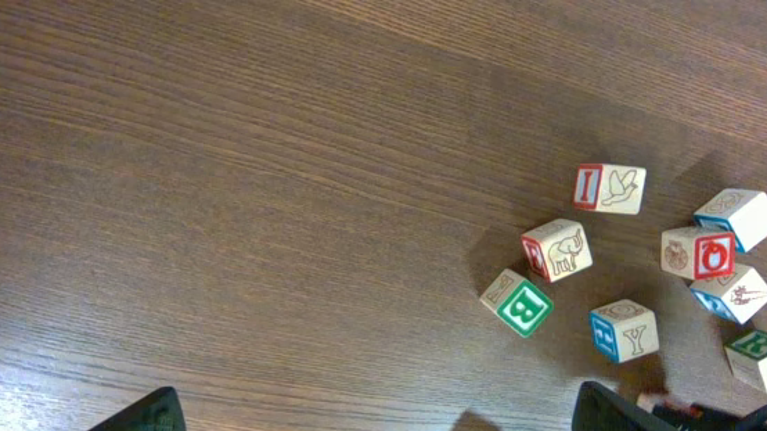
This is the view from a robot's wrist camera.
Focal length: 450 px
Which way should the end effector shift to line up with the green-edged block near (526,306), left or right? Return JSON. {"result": "right"}
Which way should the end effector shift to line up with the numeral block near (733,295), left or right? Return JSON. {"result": "right"}
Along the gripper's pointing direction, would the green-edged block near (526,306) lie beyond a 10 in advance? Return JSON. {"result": false}
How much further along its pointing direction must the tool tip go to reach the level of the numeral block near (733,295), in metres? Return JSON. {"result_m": 0.194}
